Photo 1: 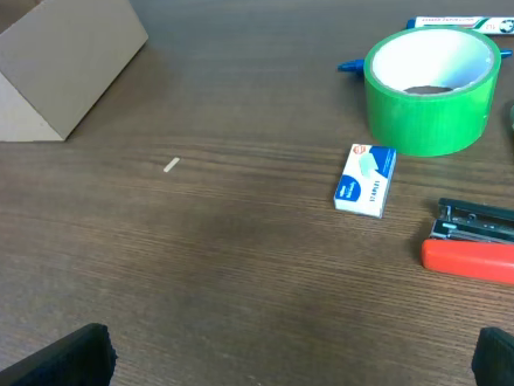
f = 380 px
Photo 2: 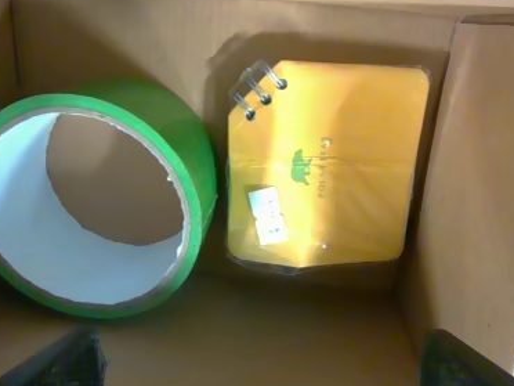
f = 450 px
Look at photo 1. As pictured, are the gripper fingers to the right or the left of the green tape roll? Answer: left
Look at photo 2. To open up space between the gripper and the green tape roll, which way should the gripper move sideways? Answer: right
